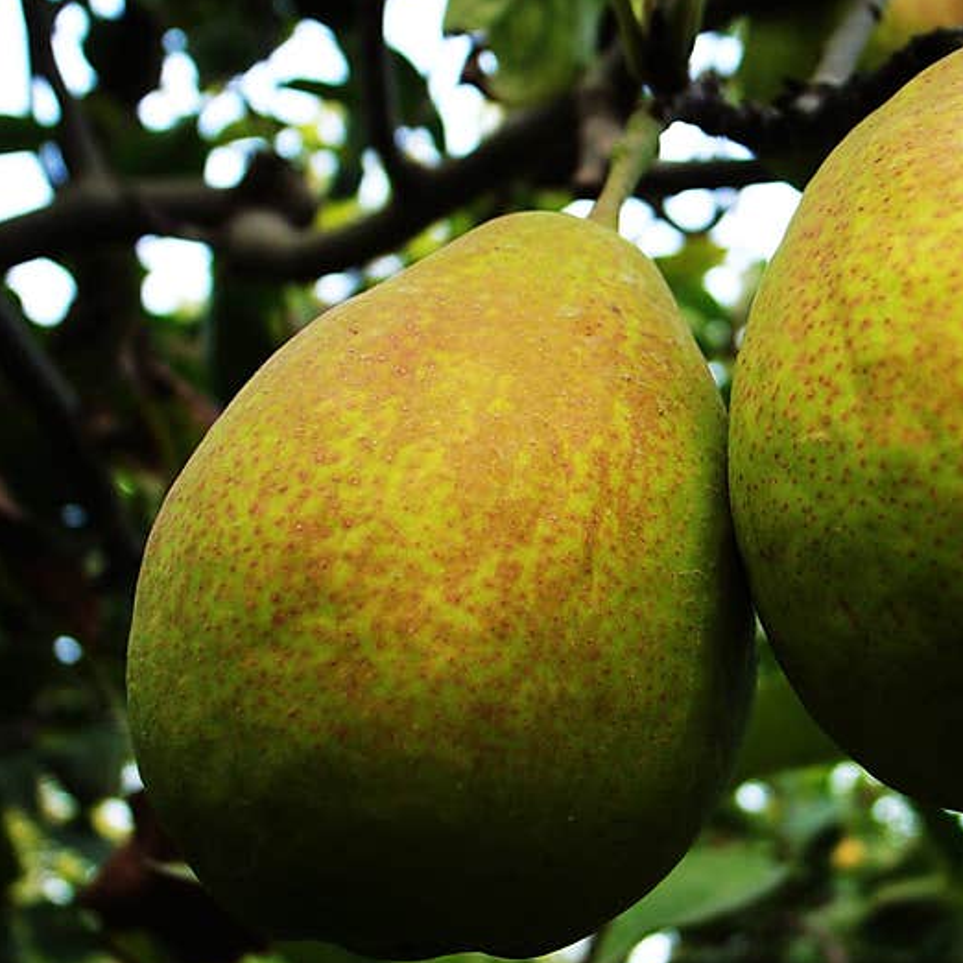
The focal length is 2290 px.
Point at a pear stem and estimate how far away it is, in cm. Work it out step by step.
Location: (628, 166)
Edge pixels: (600, 224), (650, 111)
Size in the image = √((650 - 600)² + (224 - 111)²) = 124 px
Real size ≈ 1.7 cm
Depth = focal length × real size / size in the image = 2290 × 1.7 / 124 = 31.4 cm
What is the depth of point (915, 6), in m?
0.382
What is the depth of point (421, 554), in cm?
26.1
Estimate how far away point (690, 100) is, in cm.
32.5
